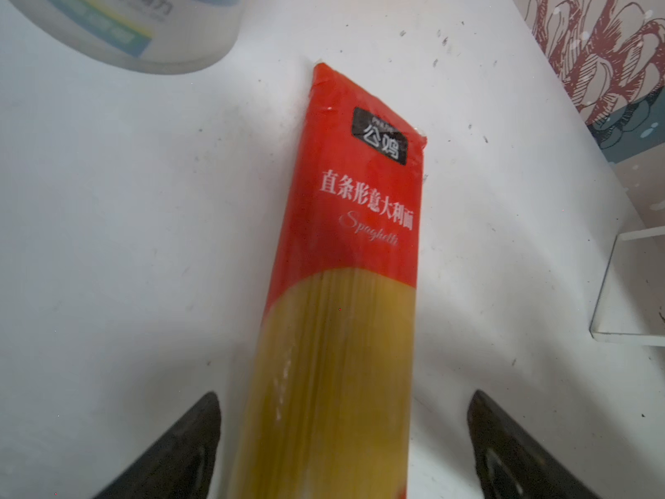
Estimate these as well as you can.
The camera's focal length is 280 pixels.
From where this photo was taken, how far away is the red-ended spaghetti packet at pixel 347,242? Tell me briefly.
Depth: 13.6 centimeters.
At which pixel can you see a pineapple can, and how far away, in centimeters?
I don't see any pineapple can in this image.
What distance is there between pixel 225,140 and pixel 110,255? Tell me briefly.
About 7.1 centimeters, straight-line.
